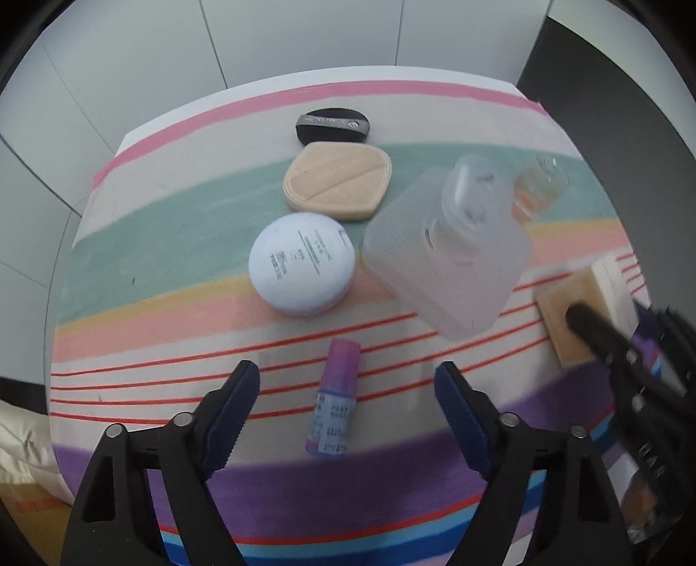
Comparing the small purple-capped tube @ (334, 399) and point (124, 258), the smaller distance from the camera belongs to the small purple-capped tube @ (334, 399).
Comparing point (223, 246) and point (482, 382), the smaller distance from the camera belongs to point (482, 382).
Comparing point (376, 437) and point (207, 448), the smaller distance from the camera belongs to point (207, 448).
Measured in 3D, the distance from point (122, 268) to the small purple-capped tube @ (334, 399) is 17.3 cm.
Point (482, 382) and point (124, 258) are 24.8 cm apart.
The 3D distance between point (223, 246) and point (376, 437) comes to 13.5 cm.
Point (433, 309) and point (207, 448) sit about 11.5 cm from each other.
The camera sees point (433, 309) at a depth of 12.9 cm.
